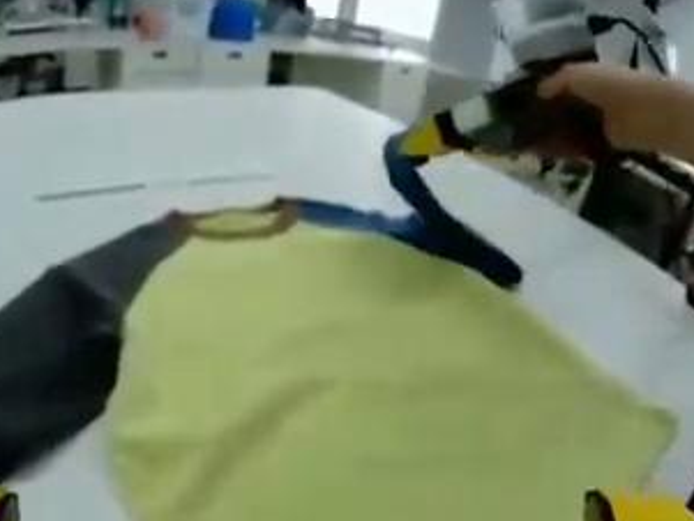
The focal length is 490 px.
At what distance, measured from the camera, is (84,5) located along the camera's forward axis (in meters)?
4.702

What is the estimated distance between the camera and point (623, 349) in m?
0.407

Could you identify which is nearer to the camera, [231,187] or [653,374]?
[653,374]

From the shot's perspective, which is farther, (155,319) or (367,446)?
(155,319)

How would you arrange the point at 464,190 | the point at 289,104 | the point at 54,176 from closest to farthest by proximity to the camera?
the point at 54,176 → the point at 464,190 → the point at 289,104

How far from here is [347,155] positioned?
0.749 m

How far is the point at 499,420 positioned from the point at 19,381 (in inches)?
11.86

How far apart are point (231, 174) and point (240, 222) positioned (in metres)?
0.151

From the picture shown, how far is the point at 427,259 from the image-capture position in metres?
0.465

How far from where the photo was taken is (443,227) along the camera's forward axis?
48.0 centimetres

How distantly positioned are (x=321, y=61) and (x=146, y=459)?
3601 mm

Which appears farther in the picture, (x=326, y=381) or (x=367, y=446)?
(x=326, y=381)

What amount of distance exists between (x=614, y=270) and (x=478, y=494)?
447mm

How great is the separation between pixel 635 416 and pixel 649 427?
1.6 centimetres

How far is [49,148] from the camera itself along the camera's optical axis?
0.592 meters

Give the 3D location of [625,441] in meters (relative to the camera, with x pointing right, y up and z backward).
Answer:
(0.206, -0.126, -0.297)

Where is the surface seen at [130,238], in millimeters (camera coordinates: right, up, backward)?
(-191, 21, -405)

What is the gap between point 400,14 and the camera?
5214 mm

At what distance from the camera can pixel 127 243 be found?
0.398m

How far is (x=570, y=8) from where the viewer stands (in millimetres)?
299

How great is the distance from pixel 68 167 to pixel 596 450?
635 mm

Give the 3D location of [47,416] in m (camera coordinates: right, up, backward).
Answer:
(-0.161, -0.083, -0.219)

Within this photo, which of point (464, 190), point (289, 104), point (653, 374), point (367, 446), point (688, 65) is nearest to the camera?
point (367, 446)
